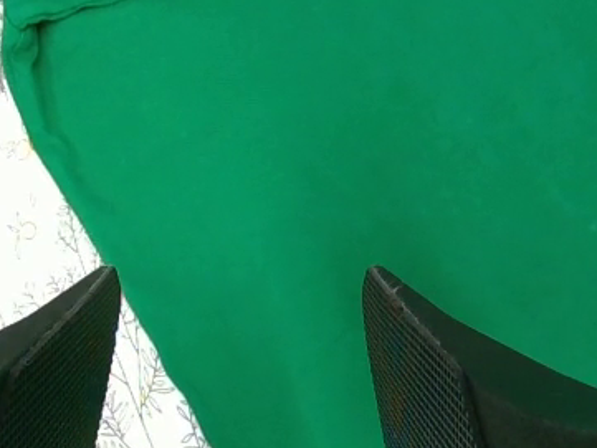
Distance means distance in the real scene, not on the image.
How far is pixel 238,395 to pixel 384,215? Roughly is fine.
Looks like 4 in.
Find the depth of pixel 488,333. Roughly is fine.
I'd estimate 10 in.
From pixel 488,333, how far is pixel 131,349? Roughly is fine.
Somewhere around 6 in.
